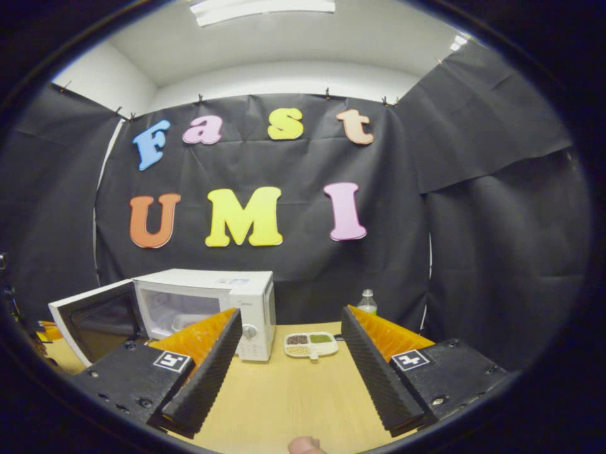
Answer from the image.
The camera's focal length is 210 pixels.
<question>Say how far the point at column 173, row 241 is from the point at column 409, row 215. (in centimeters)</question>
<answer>111.0 centimetres</answer>
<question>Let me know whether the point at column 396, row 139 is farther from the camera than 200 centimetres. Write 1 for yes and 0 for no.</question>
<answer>0</answer>
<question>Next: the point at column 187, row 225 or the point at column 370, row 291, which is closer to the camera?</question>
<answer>the point at column 370, row 291</answer>
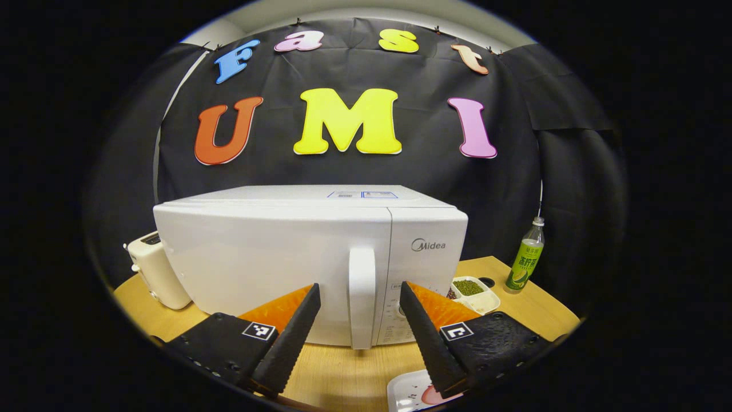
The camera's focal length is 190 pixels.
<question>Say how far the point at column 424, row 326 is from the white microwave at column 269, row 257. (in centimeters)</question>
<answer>14.2 centimetres</answer>
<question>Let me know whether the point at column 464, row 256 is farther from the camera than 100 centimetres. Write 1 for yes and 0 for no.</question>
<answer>0</answer>
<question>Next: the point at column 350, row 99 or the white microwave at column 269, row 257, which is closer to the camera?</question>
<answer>the white microwave at column 269, row 257</answer>
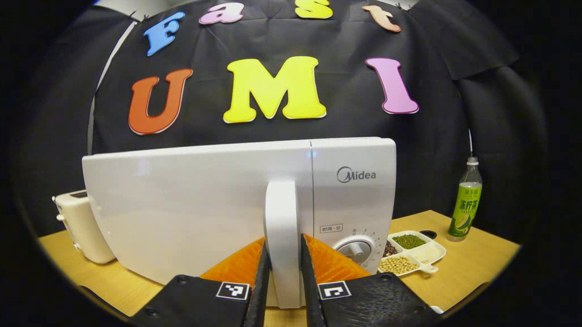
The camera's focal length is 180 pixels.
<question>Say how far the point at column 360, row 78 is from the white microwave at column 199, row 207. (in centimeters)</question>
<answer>63.7 centimetres</answer>
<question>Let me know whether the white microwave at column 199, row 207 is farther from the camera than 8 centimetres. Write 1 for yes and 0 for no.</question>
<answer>1</answer>
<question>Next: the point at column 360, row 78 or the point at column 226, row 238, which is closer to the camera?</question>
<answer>the point at column 226, row 238</answer>
